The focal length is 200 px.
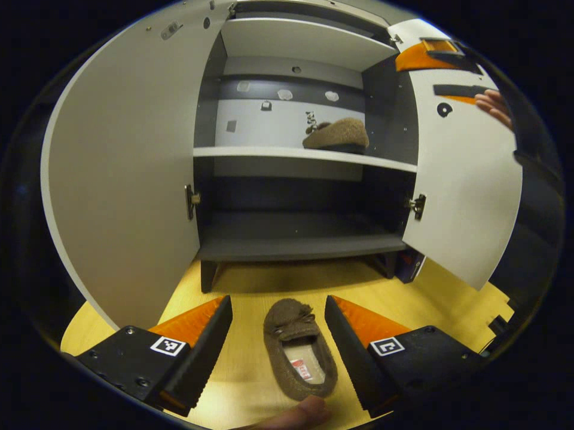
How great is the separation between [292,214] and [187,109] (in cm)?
43.0

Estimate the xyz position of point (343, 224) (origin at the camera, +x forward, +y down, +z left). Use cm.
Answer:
(52.1, 2.9, -15.9)

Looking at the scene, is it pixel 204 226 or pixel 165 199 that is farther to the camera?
pixel 204 226

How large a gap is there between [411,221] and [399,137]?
259mm

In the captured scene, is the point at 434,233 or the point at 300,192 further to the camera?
the point at 300,192

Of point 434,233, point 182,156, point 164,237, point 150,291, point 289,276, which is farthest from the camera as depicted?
point 289,276

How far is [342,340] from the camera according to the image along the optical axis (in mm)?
91

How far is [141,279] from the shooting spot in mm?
126

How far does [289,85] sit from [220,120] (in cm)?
26.6

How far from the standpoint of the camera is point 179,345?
59 mm

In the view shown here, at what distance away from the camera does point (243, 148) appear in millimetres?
283

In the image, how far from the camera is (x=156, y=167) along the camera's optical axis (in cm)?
16.0

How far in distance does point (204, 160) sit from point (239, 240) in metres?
0.212

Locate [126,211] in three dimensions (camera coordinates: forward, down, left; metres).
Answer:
(0.113, -0.004, 0.128)

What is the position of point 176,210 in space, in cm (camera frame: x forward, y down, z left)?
(22.3, -0.7, 14.6)

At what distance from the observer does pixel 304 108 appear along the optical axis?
536 millimetres

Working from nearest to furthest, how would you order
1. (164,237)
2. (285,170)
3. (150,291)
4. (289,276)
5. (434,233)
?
(150,291) < (164,237) < (434,233) < (289,276) < (285,170)

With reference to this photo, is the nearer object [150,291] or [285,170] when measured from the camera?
[150,291]

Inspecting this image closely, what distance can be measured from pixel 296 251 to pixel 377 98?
60.1cm

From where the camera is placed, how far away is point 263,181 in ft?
1.848

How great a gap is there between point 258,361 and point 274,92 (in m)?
0.764

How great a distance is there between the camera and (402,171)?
1.368 feet

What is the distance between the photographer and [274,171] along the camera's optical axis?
55.9 centimetres
